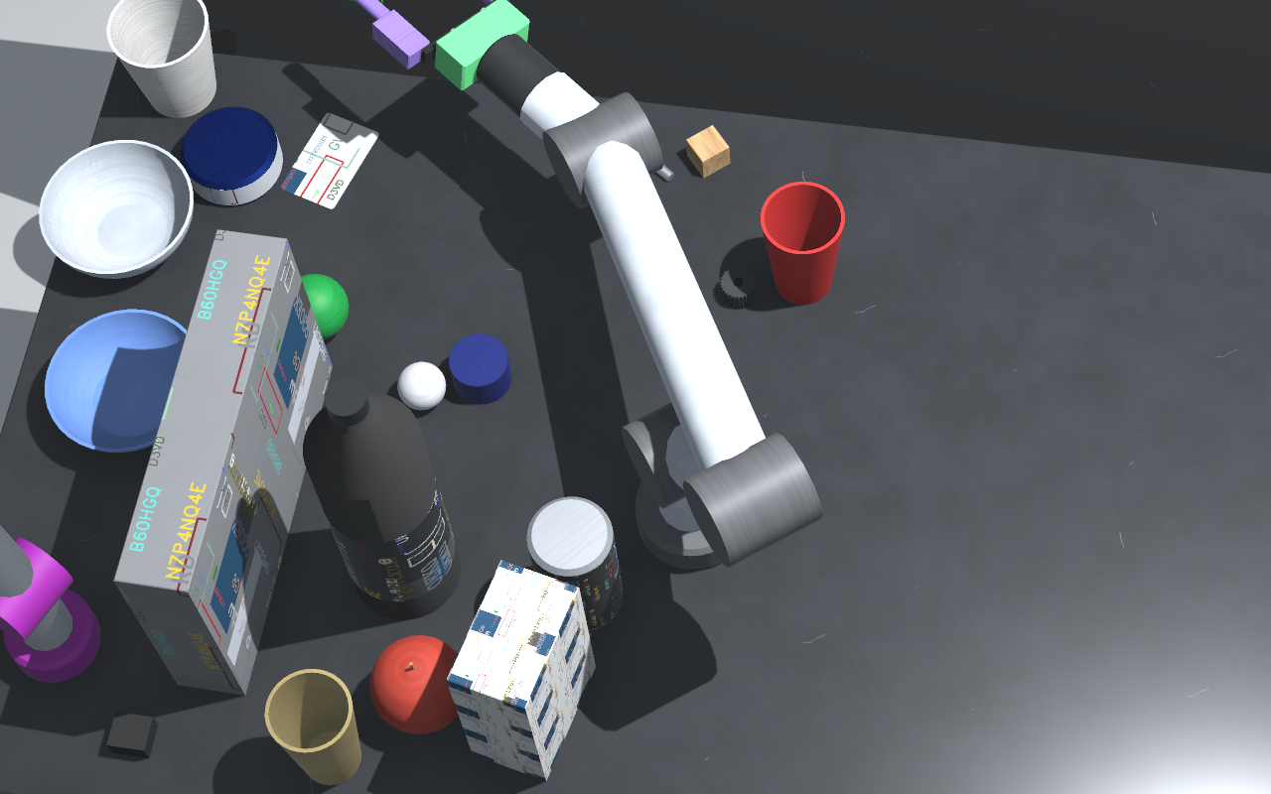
In camera coordinates, the can located at [578, 554] has a depth of 1.99 m.
Of the two, the spot at pixel [813, 111] and the ball located at [421, 386], the farther is the spot at pixel [813, 111].
Measured point to point, the ball located at [421, 386] and the block located at [132, 734] are 0.36 m apart.
The camera is separated from the cup located at [162, 43] by 2.34 m.
From the viewpoint of this photo, the block located at [132, 734] is 2.06 m away.
The estimated depth of the spot at pixel [29, 301] from the camera is 3.09 m.
The camera depth at the spot at pixel [698, 57] is 2.47 m.
